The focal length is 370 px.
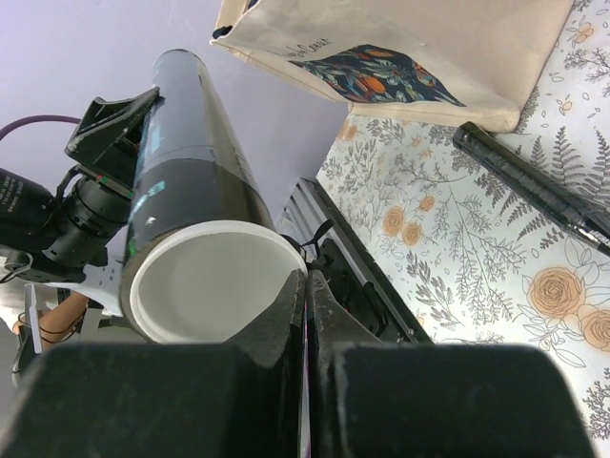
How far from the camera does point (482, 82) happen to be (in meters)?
0.33

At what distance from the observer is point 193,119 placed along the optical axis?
0.21 m

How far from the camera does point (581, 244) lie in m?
0.28

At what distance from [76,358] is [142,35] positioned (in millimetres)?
656

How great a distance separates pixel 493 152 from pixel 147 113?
0.971ft

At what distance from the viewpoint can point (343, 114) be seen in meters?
0.71

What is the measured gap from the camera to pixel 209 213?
132mm

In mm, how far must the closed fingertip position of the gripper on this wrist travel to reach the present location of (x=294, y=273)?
11

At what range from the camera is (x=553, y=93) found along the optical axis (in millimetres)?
328

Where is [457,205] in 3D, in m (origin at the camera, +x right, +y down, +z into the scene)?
(0.155, -0.029, 0.390)

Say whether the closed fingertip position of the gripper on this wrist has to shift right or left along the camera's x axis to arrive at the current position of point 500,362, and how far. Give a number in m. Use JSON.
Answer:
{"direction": "right", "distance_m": 0.019}

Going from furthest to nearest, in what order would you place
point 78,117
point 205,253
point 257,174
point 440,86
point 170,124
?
point 257,174 → point 78,117 → point 440,86 → point 170,124 → point 205,253

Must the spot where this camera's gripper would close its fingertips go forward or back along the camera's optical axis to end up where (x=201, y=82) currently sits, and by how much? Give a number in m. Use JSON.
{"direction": "forward", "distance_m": 0.146}

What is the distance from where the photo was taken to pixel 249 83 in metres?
0.64

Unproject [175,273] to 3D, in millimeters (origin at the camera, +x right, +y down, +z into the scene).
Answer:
(-50, 15, 141)

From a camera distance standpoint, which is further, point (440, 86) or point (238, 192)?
point (440, 86)

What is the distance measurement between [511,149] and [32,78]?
0.66 m

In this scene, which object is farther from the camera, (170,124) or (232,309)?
(170,124)

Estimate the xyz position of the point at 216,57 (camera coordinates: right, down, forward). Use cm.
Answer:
(-14.9, -28.4, 60.2)

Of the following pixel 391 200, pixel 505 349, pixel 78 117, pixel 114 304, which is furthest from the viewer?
pixel 78 117

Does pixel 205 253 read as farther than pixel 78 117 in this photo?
No

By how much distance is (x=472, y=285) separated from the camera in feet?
1.15

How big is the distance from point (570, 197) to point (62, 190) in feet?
1.41

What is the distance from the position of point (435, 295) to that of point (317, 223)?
28.9 centimetres

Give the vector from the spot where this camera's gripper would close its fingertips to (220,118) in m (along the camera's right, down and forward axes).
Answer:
(-0.052, -0.090, 0.080)

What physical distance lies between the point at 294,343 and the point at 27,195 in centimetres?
34.9

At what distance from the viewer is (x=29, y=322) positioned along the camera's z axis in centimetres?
59.3
